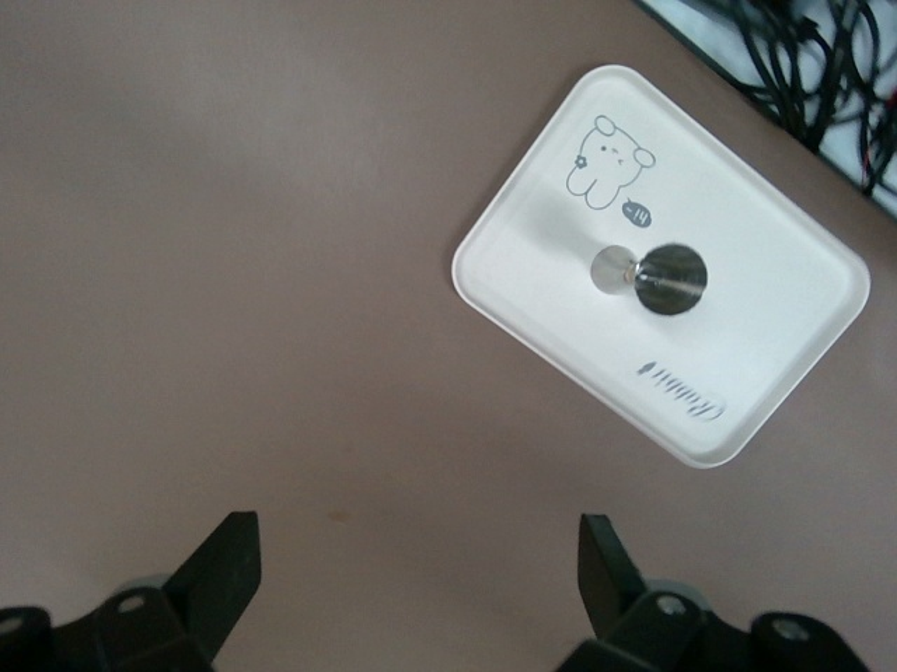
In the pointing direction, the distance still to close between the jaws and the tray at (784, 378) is 31.6 cm.
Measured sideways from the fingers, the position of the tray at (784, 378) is 30.4 cm right.
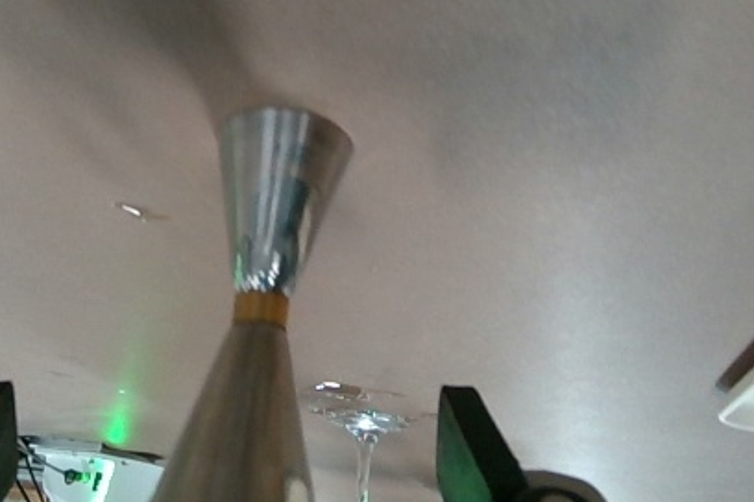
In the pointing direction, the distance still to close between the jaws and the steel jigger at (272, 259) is 2.7 cm.
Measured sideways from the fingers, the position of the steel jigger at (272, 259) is 1.0 cm right.
